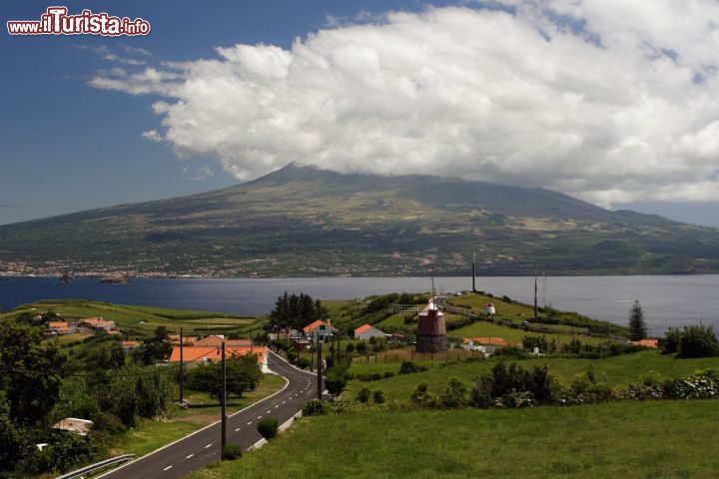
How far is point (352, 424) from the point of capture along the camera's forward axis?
38.6m

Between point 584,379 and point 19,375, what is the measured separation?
3813cm

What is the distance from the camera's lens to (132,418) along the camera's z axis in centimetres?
4962

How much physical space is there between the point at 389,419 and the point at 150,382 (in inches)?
965

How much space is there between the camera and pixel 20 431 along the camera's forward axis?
41.7 meters

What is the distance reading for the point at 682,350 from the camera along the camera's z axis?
51844 millimetres

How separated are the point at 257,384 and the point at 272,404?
1637 cm

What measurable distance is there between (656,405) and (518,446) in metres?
12.2

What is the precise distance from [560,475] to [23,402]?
36.4m

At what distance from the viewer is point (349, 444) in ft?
108

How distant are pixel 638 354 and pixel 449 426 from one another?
29.4 metres

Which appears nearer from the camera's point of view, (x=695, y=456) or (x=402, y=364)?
(x=695, y=456)

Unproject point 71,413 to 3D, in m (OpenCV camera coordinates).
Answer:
(-21.94, 13.27, 47.94)

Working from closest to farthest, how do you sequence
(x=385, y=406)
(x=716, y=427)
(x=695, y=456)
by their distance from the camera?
(x=695, y=456), (x=716, y=427), (x=385, y=406)

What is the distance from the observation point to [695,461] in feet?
80.0

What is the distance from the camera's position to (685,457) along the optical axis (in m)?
25.1

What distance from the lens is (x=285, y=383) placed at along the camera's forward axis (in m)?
78.7

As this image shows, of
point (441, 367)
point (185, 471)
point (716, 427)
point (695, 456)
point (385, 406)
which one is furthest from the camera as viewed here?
point (441, 367)

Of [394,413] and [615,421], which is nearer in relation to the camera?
[615,421]

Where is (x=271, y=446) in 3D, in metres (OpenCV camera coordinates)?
(-4.80, 11.26, 34.22)

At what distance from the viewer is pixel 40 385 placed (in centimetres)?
4356

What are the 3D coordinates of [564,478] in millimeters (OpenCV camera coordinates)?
(7645, 8910, 23453)

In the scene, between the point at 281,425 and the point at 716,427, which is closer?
the point at 716,427
